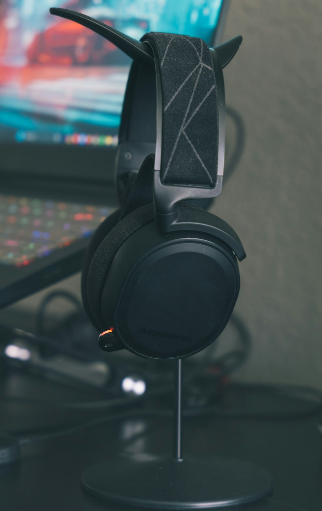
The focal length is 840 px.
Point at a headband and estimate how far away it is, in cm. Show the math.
Pixel: (174, 112)
Edge pixels: (152, 34), (192, 197)
Size in the image = sqrt((192 - 152)^2 + (197 - 34)^2) = 168 px
Physical size: about 10.0 cm
Depth = focal length * physical size / size in the image = 840 * 10.0 / 168 = 50.0 cm
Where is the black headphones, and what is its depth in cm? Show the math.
Pixel: (155, 225)
Edge pixels: (157, 358), (173, 36)
Size in the image = sqrt((173 - 157)^2 + (358 - 36)^2) = 322 px
Physical size: about 19.3 cm
Depth = focal length * physical size / size in the image = 840 * 19.3 / 322 = 50.3 cm
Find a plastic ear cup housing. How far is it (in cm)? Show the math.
Pixel: (169, 292)
Edge pixels: (106, 324), (233, 255)
Size in the image = sqrt((233 - 106)^2 + (324 - 255)^2) = 145 px
Physical size: about 8.7 cm
Depth = focal length * physical size / size in the image = 840 * 8.7 / 145 = 50.4 cm
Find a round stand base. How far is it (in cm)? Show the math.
Pixel: (178, 481)
Edge pixels: (81, 480), (271, 483)
Size in the image = sqrt((271 - 81)^2 + (483 - 480)^2) = 190 px
Physical size: about 13.1 cm
Depth = focal length * physical size / size in the image = 840 * 13.1 / 190 = 57.9 cm
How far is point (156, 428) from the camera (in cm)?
75.8
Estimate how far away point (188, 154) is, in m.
0.49
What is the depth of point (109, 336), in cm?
51.2
